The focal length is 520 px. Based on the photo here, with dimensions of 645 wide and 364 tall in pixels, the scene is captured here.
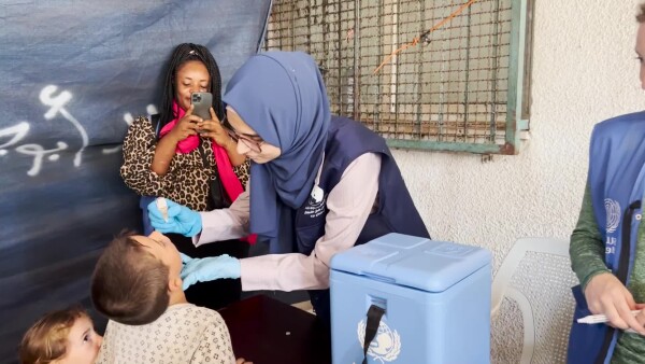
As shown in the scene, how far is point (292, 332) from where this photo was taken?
1230 mm

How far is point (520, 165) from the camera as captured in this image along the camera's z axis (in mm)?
1714

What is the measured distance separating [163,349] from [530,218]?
122 cm

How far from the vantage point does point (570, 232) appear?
5.29 ft

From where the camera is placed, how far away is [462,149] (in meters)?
1.82

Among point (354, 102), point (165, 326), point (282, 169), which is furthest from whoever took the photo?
point (354, 102)

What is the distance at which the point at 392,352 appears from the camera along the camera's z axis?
0.79m

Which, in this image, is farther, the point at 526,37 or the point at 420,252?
the point at 526,37

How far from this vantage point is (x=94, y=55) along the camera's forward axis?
1571mm

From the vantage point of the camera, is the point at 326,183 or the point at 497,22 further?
the point at 497,22

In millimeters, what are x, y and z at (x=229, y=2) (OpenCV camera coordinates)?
(-328, -632, 1845)

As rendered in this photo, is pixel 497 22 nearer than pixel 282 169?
No

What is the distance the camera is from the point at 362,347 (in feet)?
2.72

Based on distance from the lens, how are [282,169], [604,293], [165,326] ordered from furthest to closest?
1. [282,169]
2. [165,326]
3. [604,293]

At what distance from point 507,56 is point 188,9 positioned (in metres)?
1.07

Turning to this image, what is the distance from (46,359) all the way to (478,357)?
944 millimetres

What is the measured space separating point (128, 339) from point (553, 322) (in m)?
1.00

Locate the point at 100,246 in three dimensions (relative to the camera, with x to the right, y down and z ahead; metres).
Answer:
(-0.74, 0.21, 1.74)

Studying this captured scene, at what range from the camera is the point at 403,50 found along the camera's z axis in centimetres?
199

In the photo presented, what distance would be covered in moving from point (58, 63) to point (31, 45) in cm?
8

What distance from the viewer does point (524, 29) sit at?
5.31ft

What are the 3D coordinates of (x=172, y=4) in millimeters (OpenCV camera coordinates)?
(-494, -582, 1721)

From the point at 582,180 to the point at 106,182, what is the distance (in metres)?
1.50
